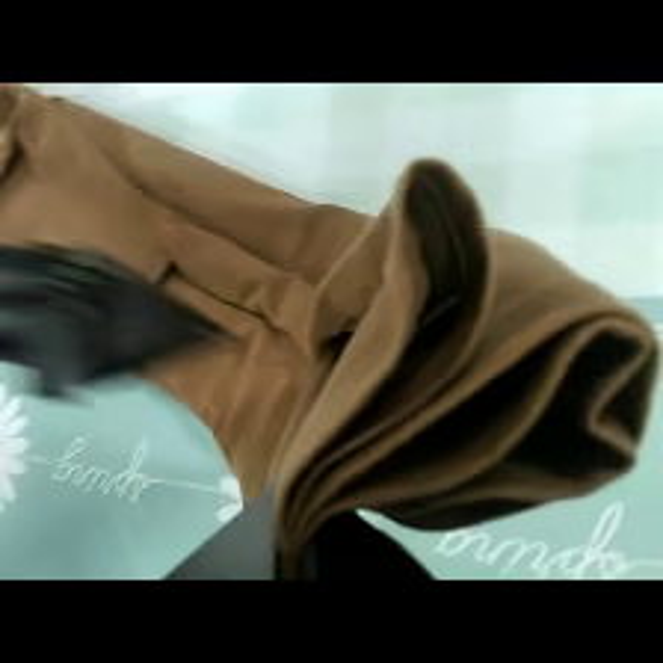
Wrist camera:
Is pixel (238, 110) further away from the camera than pixel (581, 528)? (Y/N)

Y

Distance between pixel (510, 211) and pixel (581, 528) please
I need it in inches.

6.9 inches

Measure the straight-line distance from pixel (611, 193) to pixel (596, 522). I need it in inches.

6.7 inches

